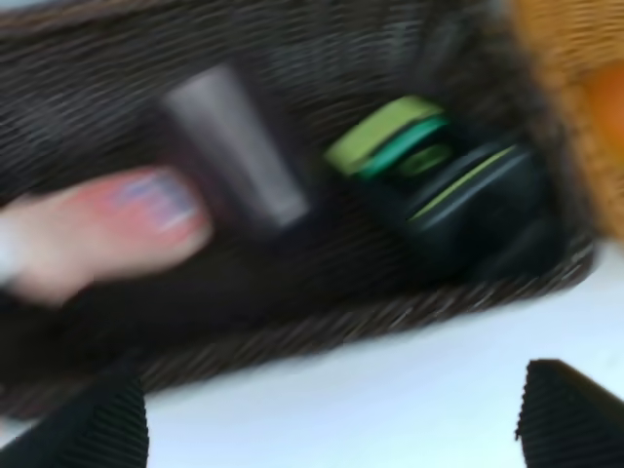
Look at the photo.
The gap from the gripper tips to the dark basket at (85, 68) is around 9 in.
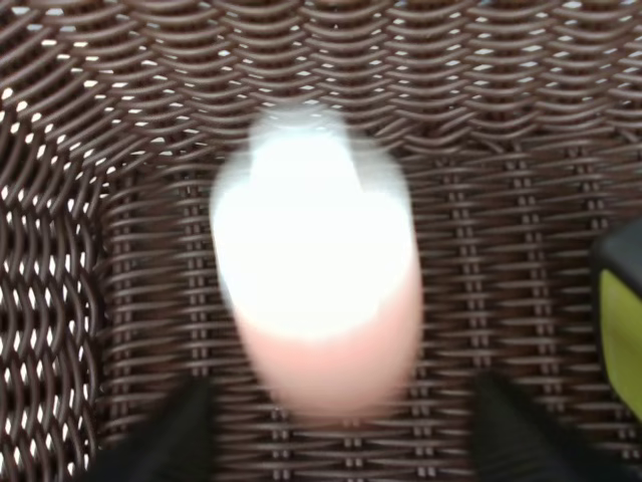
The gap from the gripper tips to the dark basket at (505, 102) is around 5 in.
